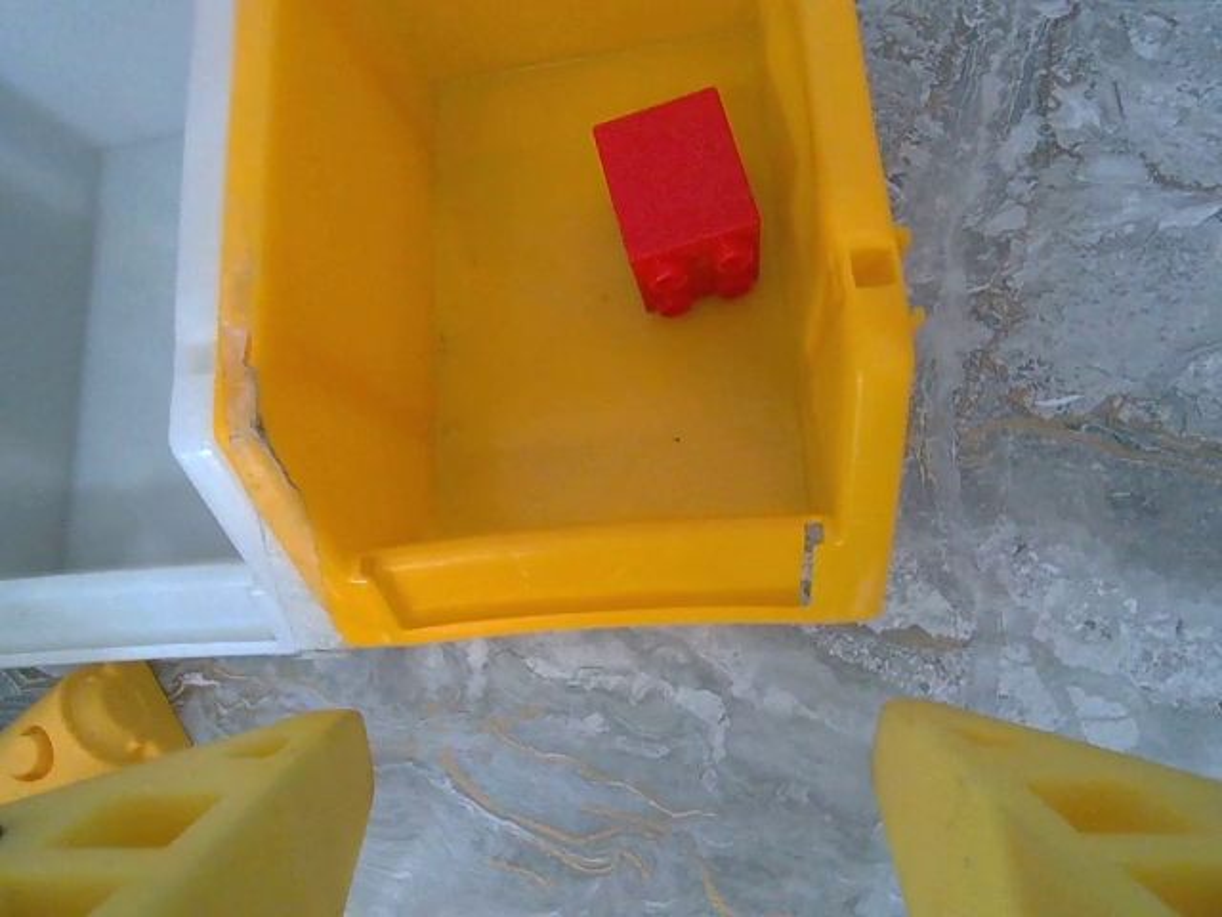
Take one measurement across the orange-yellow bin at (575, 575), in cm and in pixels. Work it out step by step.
True size: about 13.3 cm
Edge pixels: (178, 323), (919, 323)
Apparent size = 919 - 178 = 741 px
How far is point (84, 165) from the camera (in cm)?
24.1
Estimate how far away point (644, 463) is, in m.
0.197
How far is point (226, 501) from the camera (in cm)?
14.4
